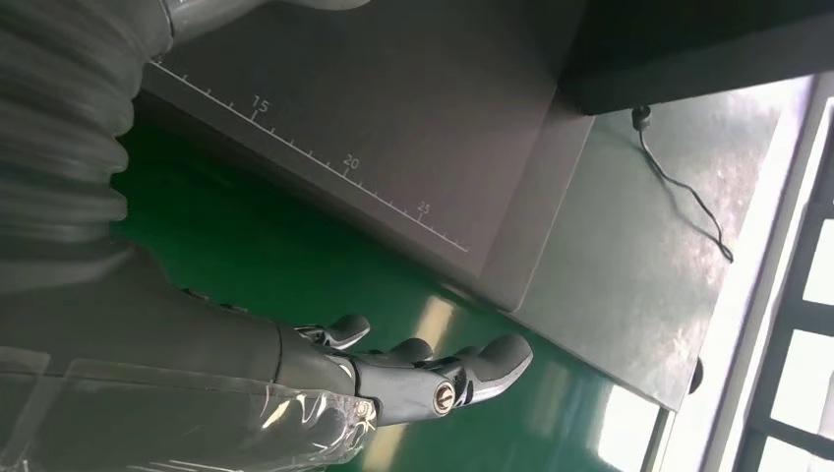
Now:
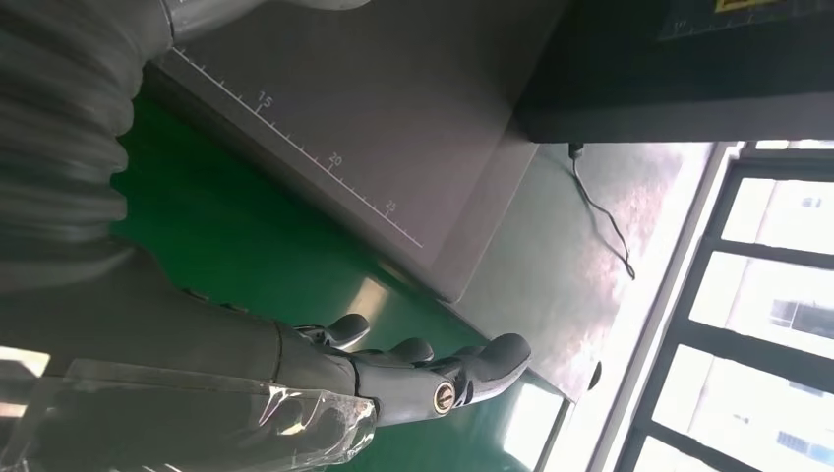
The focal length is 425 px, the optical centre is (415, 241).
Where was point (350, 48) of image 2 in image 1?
[353, 33]
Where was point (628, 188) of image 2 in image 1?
[712, 156]
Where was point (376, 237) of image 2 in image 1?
[410, 246]
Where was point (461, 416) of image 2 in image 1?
[540, 436]
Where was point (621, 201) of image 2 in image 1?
[703, 172]
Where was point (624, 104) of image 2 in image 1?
[698, 45]
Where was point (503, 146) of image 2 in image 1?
[550, 124]
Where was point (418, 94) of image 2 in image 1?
[440, 76]
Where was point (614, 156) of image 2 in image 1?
[690, 120]
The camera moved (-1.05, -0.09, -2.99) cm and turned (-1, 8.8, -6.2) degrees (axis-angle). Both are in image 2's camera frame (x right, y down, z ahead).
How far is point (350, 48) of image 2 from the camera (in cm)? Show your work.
Match in image 1: (353, 33)
Lens distortion: small
Without the rotation = (353, 33) rotated by (1, -8.8, 6.2) degrees = (308, 8)
Shift in x = 308 - 350 = -42 px
Pixels from centre = 308 - 415 = -107 px
Depth = (focal length * move right - pixels from centre * move ahead) / shift = (425 * (-1.05) - (-107) * (-2.99)) / (-42) = (-446.25 - 319.93) / (-42) = -766.18 / (-42) = 18.2 cm
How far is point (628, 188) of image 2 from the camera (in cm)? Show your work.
Match in image 1: (712, 156)
Lens distortion: small
Without the rotation = (712, 156) rotated by (1, -8.8, 6.2) degrees = (631, 183)
Shift in y = 183 - 188 = -5 px, too small to triangulate
Estimated depth: about 42.4 cm
